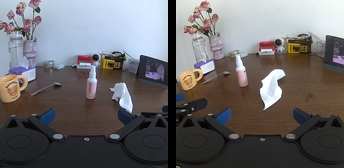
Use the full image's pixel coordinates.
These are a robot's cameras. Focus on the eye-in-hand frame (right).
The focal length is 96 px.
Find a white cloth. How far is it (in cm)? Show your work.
Position in the image: (272, 89)
Endpoints: (261, 87), (282, 91)
Size in pixels = √((282 - 261)² + (91 - 87)²) = 21 px
True size ≈ 6.1 cm
Depth = focal length × true size / size in pixels = 96 × 6.1 / 21 = 27.9 cm
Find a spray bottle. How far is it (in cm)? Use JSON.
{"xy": [241, 73], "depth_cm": 31.8}
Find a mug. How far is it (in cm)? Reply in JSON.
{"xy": [189, 80], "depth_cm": 36.3}
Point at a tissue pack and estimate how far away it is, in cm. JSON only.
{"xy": [204, 66], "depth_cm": 49.0}
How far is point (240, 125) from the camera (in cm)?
20.4
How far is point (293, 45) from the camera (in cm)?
68.1
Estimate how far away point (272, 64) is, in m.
0.526
